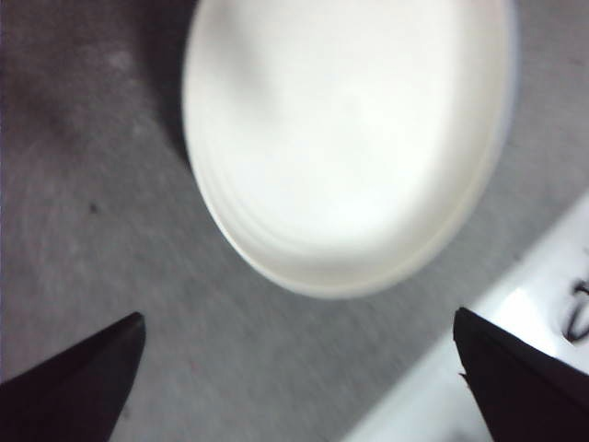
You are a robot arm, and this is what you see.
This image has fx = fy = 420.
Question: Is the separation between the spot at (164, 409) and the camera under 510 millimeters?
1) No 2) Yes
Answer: 2

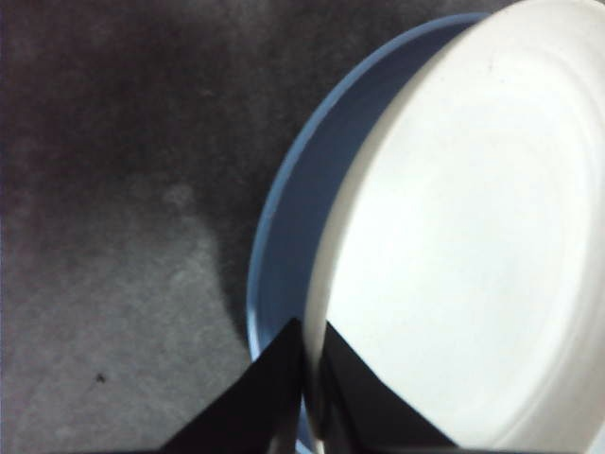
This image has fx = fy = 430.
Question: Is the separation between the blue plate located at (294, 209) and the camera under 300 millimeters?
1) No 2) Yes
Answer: 2

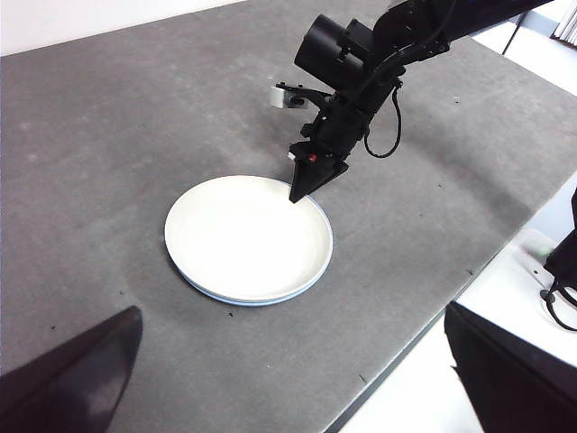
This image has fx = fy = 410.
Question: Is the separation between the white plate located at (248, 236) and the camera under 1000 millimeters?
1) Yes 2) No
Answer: 1

